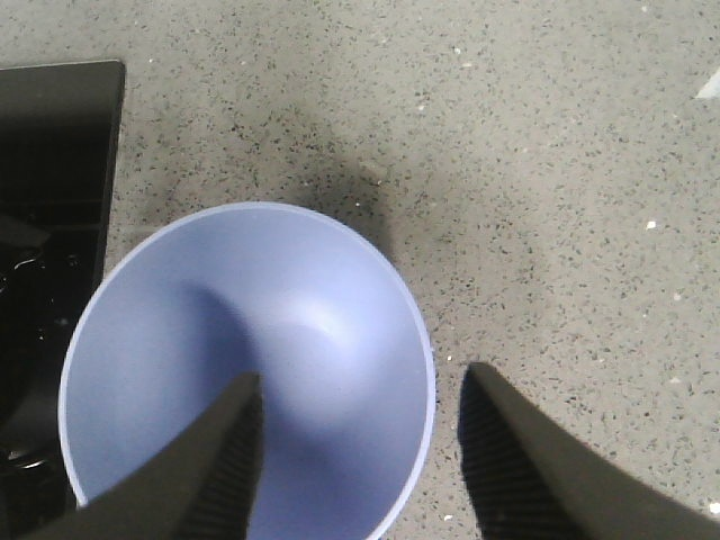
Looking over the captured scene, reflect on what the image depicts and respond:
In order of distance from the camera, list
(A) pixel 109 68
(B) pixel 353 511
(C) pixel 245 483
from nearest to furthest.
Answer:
(C) pixel 245 483, (B) pixel 353 511, (A) pixel 109 68

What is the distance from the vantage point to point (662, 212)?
0.940 feet

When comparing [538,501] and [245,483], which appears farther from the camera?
[245,483]

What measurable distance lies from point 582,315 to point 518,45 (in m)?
0.160

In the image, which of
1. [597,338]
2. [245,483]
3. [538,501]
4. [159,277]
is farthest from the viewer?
[597,338]

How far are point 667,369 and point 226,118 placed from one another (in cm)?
27.3

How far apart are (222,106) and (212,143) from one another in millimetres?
25

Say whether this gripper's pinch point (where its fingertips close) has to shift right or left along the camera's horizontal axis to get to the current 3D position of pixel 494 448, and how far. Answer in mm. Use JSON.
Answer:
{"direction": "right", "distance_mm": 21}

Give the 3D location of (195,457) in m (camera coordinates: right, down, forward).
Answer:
(-0.025, 0.029, 0.081)

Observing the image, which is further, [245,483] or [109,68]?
[109,68]

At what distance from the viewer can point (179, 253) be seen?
25.0 centimetres

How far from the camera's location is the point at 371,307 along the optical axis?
0.244m

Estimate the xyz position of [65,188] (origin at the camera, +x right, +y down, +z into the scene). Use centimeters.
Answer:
(-17.5, -4.1, 32.6)

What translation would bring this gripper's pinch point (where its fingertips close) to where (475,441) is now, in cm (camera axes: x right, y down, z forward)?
(2.0, 0.3, -1.3)

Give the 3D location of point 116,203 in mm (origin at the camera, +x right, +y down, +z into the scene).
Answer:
(-145, -32, 324)

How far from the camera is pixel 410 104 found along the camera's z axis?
12.55 inches

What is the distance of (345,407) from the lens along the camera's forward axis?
0.860ft

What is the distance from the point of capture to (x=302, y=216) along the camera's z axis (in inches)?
9.00

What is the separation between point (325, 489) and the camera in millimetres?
235

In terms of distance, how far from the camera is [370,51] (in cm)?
33.2

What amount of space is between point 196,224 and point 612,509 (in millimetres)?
205

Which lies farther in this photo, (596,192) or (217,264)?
(596,192)

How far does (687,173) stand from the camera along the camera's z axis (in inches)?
11.44

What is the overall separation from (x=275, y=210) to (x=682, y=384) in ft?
0.680

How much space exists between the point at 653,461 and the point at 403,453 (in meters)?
0.129

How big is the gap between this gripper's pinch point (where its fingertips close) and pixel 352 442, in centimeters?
13.9

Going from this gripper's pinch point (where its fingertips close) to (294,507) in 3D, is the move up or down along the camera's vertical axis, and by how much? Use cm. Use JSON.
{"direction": "down", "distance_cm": 7.3}
